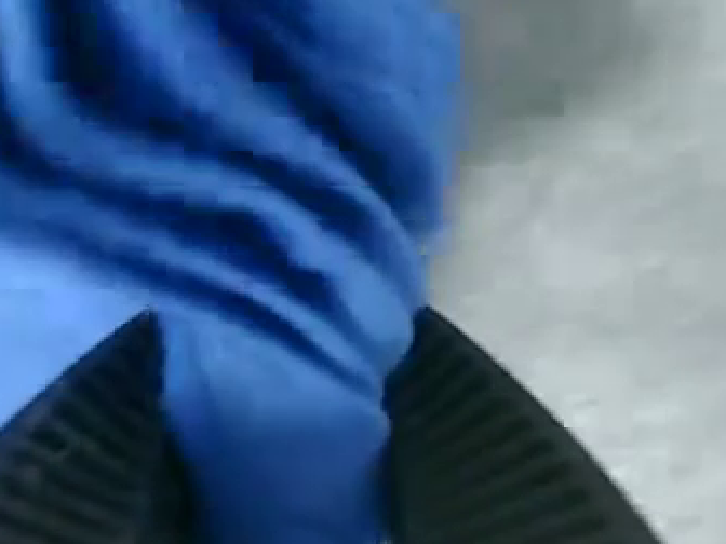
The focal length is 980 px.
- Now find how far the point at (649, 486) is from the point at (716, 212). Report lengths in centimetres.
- Roughly 5.2 centimetres in a straight line.
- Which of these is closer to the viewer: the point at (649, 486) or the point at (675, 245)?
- The point at (675, 245).
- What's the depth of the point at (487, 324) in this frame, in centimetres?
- I'd say 14.7 centimetres.
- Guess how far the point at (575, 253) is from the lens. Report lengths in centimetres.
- Somewhere near 13.9 centimetres.
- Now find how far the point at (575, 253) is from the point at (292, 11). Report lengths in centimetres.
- It comes to 5.5 centimetres.
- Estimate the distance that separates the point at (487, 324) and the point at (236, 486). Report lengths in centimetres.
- That's roughly 4.8 centimetres.
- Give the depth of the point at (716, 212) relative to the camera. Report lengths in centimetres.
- Approximately 13.4 centimetres.
